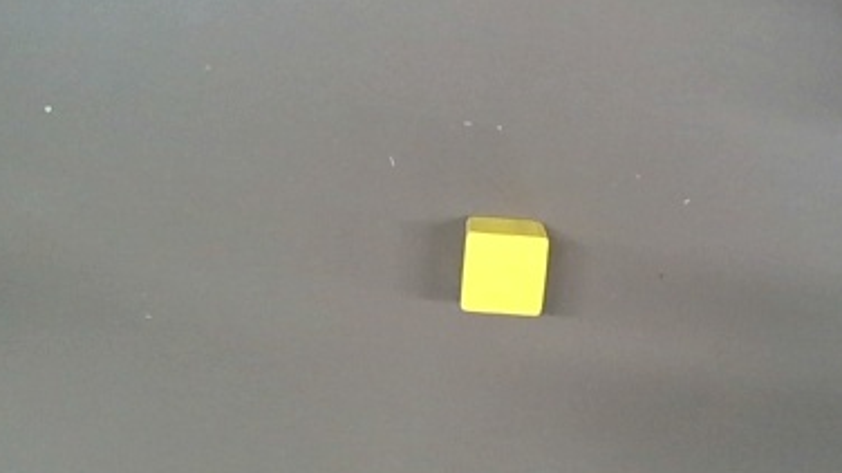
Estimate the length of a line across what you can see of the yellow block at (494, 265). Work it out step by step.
Actual size ≈ 4.8 cm
Edge pixels: (465, 263), (546, 269)
Size in the image = √((546 - 465)² + (269 - 263)²) = 81 px
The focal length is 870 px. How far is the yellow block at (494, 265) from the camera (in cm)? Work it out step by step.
Distance = focal length · actual size / size in the image = 870 · 4.8 / 81 = 51.6 cm
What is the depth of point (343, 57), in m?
0.546
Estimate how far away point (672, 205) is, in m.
0.567
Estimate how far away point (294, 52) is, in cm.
54.5
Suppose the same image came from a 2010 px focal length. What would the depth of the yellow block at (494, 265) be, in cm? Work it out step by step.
Distance = focal length · actual size / size in the image = 2010 · 4.8 / 81 = 119.1 cm
